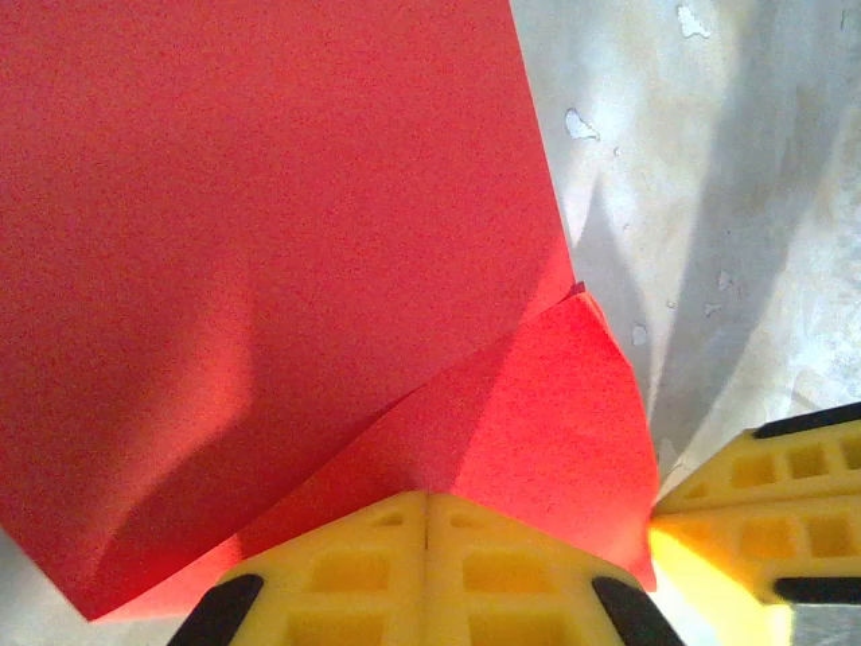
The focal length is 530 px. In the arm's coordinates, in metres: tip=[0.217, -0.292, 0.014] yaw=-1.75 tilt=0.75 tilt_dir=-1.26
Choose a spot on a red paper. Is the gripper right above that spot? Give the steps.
Red paper: at (276, 209)
Going straight down, the gripper lands at: (418, 516)
Error right in the picture ≈ -0.026 m
Error up in the picture ≈ 0.052 m
Picture right, in the arm's axes = (cos(yaw), sin(yaw)) = (cos(-1.75), sin(-1.75)) = (-0.178, -0.984)
Picture up, in the arm's axes = (-sin(yaw), cos(yaw)) = (0.984, -0.178)
Move = error right · picture right + error up · picture up = -0.026 · (-0.178, -0.984) + 0.052 · (0.984, -0.178) = (0.056, 0.016) m
Target = tip + move = (0.217, -0.292) + (0.056, 0.016) = (0.273, -0.276) m
Distance to move = √(0.056² + 0.016²) = 0.058 m
Lined up (within 0.02 m)? 0.058 ≥ 0.02, so no
